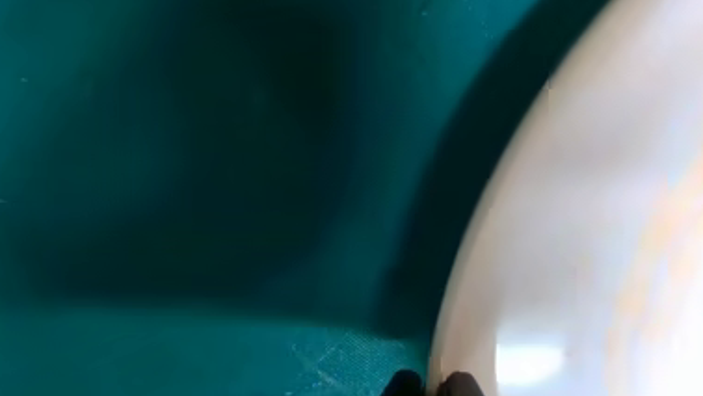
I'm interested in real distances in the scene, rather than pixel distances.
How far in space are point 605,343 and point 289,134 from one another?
66mm

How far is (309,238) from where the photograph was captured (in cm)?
10.0

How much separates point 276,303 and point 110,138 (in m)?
0.036

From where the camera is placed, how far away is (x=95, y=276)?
10.2cm

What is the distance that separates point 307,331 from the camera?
0.105m

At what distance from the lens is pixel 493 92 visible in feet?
0.302

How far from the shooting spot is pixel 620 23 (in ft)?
0.291

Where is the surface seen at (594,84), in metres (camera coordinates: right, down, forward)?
(0.039, -0.018, 0.092)

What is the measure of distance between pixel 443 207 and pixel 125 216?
5.0cm

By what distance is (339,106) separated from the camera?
9.4 cm

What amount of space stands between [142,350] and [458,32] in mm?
73

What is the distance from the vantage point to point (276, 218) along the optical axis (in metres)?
0.099

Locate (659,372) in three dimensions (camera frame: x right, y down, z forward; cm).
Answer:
(5.7, 3.3, 10.6)

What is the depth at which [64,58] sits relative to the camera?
92 millimetres

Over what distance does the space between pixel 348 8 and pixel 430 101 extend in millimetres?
18

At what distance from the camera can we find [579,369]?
0.345 ft

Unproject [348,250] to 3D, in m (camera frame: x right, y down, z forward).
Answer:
(0.000, 0.009, 0.100)

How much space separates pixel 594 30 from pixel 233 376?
0.083m
